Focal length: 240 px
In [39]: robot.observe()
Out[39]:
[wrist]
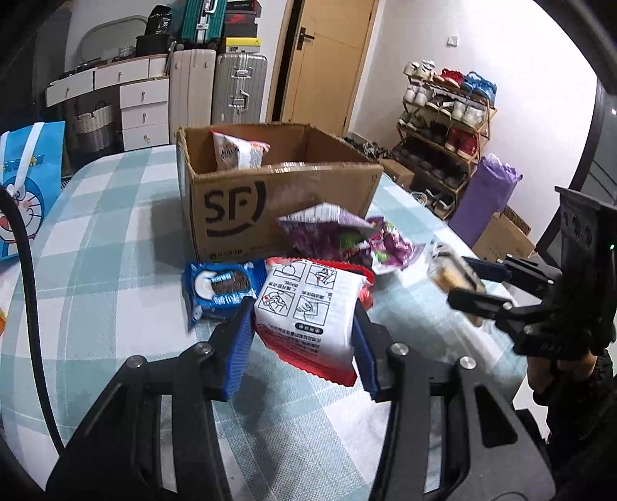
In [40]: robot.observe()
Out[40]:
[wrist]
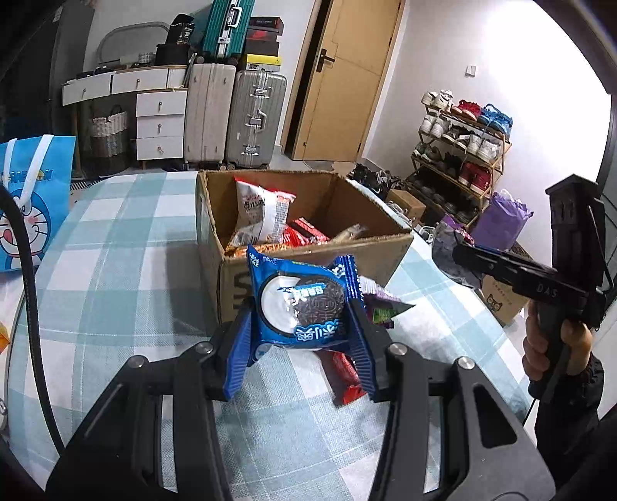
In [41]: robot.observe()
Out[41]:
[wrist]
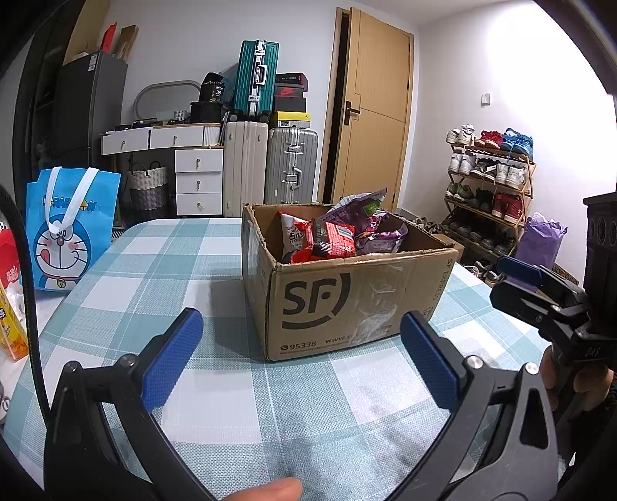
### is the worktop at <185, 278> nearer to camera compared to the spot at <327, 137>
Yes

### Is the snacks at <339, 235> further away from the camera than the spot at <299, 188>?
No

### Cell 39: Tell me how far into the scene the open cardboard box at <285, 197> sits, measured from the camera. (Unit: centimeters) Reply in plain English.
Roughly 24.3 centimeters from the viewpoint.

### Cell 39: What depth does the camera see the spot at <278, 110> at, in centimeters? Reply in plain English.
The camera is 203.8 centimeters from the spot at <278, 110>.

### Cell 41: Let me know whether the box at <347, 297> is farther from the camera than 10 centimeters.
Yes

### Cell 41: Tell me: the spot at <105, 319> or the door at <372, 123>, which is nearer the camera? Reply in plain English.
the spot at <105, 319>

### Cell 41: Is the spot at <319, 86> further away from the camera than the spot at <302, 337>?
Yes

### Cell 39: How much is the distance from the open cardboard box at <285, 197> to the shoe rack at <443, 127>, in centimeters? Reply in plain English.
About 183.9 centimeters.

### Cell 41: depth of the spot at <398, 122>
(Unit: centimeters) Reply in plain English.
Depth: 222.8 centimeters.

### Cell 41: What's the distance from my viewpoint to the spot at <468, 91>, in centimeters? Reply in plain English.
146.5 centimeters.

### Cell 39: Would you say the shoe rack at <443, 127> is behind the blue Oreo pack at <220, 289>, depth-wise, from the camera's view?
Yes

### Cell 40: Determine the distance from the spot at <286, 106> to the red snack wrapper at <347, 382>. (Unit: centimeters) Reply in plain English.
The distance is about 232.2 centimeters.

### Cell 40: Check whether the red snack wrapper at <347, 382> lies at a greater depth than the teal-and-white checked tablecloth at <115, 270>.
No

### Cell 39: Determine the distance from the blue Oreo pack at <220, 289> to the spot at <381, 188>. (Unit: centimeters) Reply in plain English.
Somewhere around 42.6 centimeters.

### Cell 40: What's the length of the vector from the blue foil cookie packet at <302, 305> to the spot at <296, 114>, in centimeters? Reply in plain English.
Looks like 228.3 centimeters.

